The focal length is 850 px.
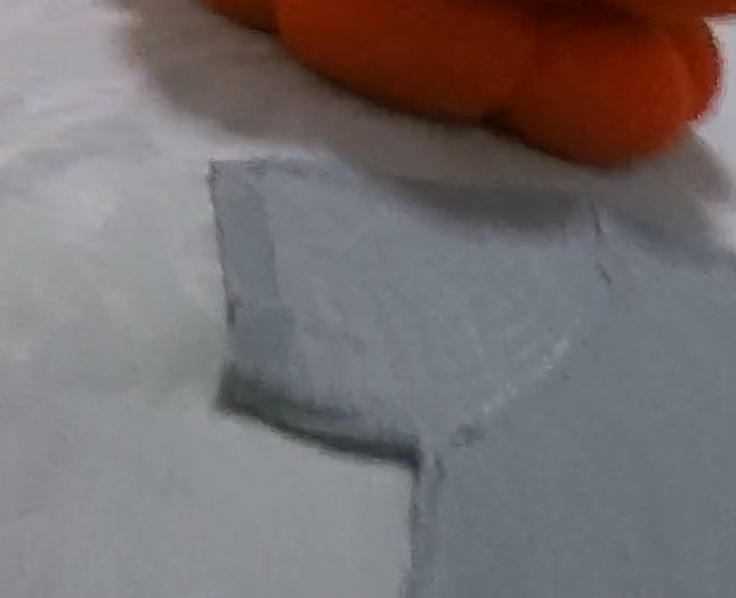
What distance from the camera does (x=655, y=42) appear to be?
17.73 inches

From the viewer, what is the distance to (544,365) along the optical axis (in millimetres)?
304

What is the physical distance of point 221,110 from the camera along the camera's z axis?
0.39 m

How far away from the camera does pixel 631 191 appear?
0.47 meters

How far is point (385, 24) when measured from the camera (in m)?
0.41

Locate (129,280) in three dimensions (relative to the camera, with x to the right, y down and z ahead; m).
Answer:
(-0.079, -0.007, 0.278)

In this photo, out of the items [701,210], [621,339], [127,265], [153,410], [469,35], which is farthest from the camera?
[701,210]

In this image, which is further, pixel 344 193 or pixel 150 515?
pixel 344 193

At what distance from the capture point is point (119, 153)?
0.34 m

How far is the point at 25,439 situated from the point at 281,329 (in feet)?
0.31

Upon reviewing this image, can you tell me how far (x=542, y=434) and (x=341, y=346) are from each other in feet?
0.24

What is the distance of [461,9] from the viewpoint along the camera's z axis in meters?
0.41

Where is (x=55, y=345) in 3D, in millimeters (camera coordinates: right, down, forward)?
(-94, 12, 245)

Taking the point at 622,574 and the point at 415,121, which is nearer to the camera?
the point at 622,574

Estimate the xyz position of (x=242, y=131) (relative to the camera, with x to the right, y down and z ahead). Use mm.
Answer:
(-56, -76, 377)

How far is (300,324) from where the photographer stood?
28.5 cm

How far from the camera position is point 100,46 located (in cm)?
40.7

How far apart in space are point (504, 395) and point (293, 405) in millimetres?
76

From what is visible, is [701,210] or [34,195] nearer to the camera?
[34,195]

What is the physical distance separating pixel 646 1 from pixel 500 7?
7.3 centimetres

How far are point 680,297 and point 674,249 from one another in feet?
0.15

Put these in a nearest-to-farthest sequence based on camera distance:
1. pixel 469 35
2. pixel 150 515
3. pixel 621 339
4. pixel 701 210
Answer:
pixel 150 515 → pixel 621 339 → pixel 469 35 → pixel 701 210

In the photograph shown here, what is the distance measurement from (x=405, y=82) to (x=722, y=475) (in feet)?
0.81
